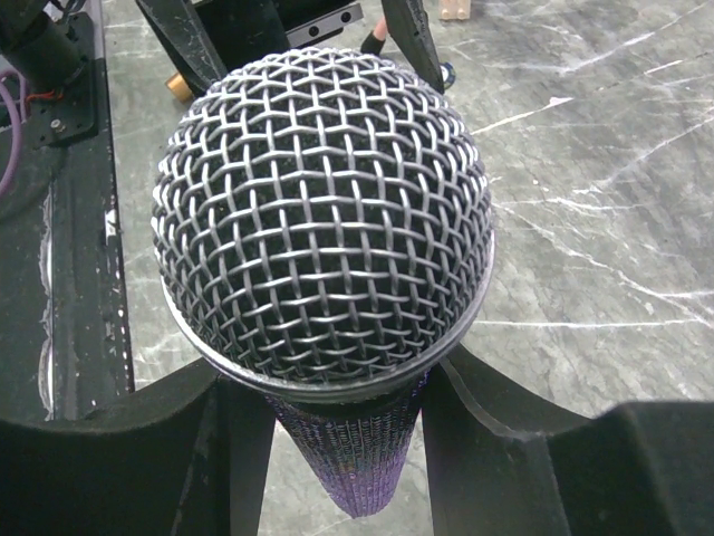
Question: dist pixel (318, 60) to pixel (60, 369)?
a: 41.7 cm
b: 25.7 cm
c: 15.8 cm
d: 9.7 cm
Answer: a

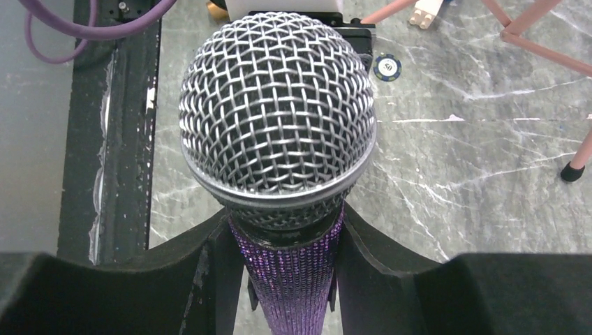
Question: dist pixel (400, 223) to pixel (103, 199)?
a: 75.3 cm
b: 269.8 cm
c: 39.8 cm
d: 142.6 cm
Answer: c

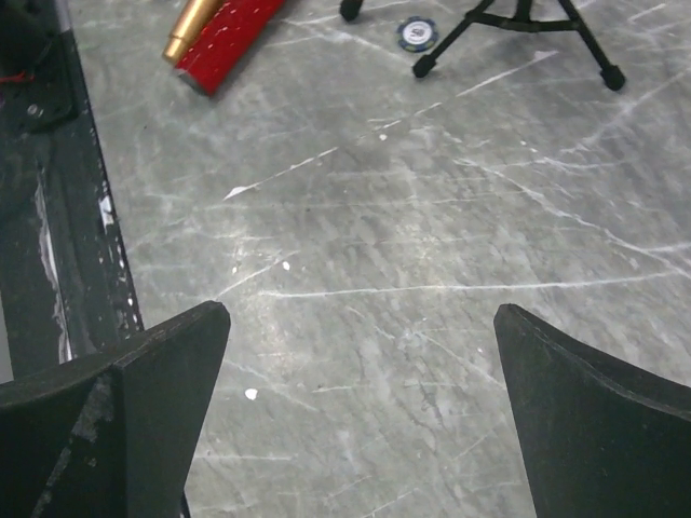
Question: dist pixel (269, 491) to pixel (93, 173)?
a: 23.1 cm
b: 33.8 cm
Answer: b

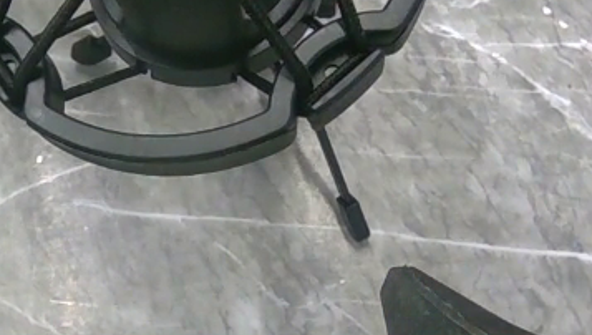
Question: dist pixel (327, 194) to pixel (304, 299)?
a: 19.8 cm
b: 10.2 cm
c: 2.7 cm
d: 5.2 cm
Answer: d

